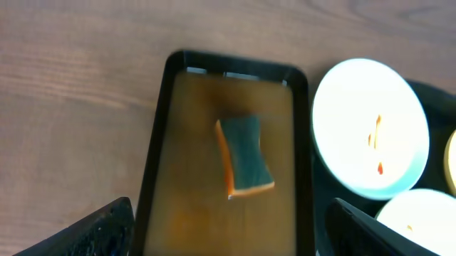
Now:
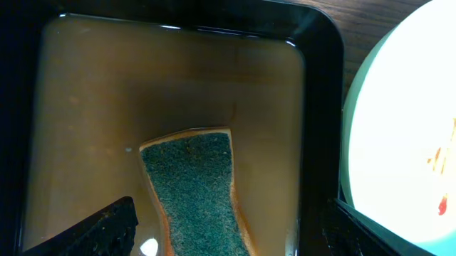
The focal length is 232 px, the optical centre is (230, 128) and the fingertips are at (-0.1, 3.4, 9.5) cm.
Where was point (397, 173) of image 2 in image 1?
[347, 145]
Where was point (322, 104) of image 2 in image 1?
[301, 108]
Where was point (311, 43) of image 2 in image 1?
[293, 81]
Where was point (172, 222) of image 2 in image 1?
[232, 152]
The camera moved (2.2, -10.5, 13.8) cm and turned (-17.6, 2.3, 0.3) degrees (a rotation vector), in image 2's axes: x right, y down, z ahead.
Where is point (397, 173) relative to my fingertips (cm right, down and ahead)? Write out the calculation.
Match in image 1: (347, 145)
Lens distortion: small
With the camera's turn undone = (347, 145) rotated by (17.6, -2.3, -0.3) degrees = (338, 72)
Shift in y = 72 - 173 = -101 px
Pixels from centre = 72 - 128 = -56 px
Depth = (focal length * move down - pixels from centre * move ahead) / shift = (232 * (-10.5) - (-56) * 13.8) / (-101) = (-2436 - (-772.8)) / (-101) = -1663.2 / (-101) = 16.5 cm
Right of the camera = (x - centre x) * depth / focal length = (397 - 230) * 16.5 / 232 = 11.9 cm
Down from the camera = (y - centre y) * depth / focal length = (173 - 128) * 16.5 / 232 = 3.2 cm
From the fingertips = (right, down, depth) - fingertips = (11.9, 3.2, 16.5) - (-0.1, 3.4, 9.5) = (12.0, -0.2, 7.0) cm
Between the fingers? no
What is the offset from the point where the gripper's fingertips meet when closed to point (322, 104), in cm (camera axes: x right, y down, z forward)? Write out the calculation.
Match in image 1: (301, 108)
Lens distortion: small
With the camera's turn undone = (301, 108) rotated by (17.6, -2.3, -0.3) degrees = (296, 32)
Shift in y = 32 - 104 = -72 px
Pixels from centre = 32 - 128 = -96 px
Depth = (focal length * move down - pixels from centre * move ahead) / shift = (232 * (-10.5) - (-96) * 13.8) / (-72) = (-2436 - (-1324.8)) / (-72) = -1111.2 / (-72) = 15.4 cm
Right of the camera = (x - centre x) * depth / focal length = (322 - 230) * 15.4 / 232 = 6.1 cm
Down from the camera = (y - centre y) * depth / focal length = (104 - 128) * 15.4 / 232 = -1.6 cm
From the fingertips = (right, down, depth) - fingertips = (6.1, -1.6, 15.4) - (-0.1, 3.4, 9.5) = (6.2, -5.0, 5.9) cm
Between the fingers? no
